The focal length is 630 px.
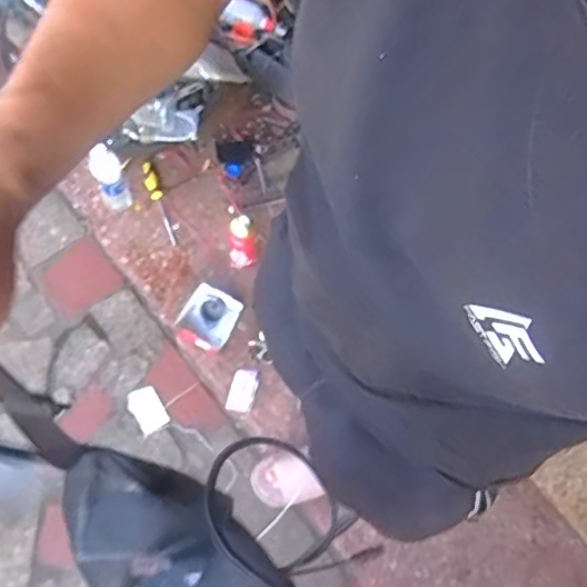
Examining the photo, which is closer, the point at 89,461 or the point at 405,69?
the point at 405,69

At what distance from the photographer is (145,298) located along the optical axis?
1493 mm

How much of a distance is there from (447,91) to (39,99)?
20.2 cm

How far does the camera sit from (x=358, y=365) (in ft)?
1.444

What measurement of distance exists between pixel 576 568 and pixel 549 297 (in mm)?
1322

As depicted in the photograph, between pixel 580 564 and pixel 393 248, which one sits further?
pixel 580 564

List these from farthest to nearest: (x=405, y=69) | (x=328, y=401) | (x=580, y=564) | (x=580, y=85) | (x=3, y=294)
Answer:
1. (x=580, y=564)
2. (x=328, y=401)
3. (x=3, y=294)
4. (x=405, y=69)
5. (x=580, y=85)

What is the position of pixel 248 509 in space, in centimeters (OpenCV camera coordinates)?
(-9.1, 44.1, 130.2)

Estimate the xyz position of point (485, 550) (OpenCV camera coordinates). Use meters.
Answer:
(0.398, 0.533, 1.296)

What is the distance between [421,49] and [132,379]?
1286 millimetres

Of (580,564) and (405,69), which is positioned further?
(580,564)

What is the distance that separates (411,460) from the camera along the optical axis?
1.753 ft

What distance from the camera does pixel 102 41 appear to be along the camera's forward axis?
339mm

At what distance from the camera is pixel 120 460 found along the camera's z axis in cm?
60.1

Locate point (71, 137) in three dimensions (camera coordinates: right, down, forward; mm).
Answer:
(-117, -83, 339)

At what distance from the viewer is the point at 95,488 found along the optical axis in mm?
594

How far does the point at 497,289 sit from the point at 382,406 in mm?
233

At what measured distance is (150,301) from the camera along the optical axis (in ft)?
4.891

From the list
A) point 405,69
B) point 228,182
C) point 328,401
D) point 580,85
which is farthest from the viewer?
point 228,182

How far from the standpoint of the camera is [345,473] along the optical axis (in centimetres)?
66.6

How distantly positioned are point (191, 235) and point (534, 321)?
1.371m

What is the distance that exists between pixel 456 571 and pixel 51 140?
1.243 metres

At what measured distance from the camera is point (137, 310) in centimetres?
148.1
